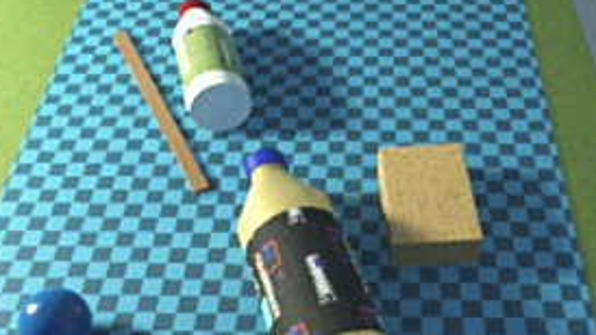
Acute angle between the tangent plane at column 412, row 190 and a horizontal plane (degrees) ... 0
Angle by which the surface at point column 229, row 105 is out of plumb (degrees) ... 0
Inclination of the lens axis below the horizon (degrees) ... 46
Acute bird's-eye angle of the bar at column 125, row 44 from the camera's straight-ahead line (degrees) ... 21
